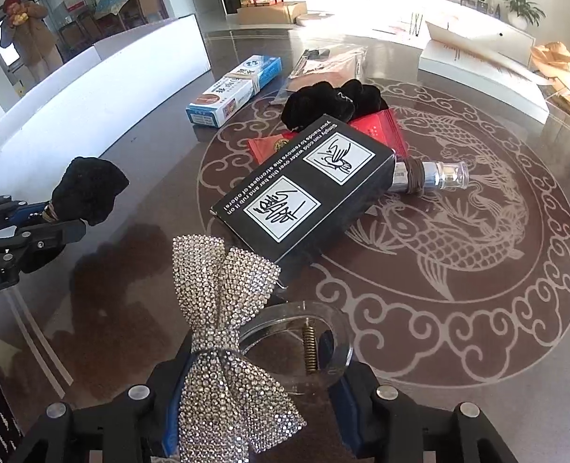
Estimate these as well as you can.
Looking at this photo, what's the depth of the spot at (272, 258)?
14.1 cm
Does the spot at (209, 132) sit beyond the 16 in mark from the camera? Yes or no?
no
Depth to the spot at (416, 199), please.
19.5 cm
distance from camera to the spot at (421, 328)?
14.2 cm
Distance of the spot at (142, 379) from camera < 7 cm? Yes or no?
no
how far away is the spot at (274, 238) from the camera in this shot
14.5 cm
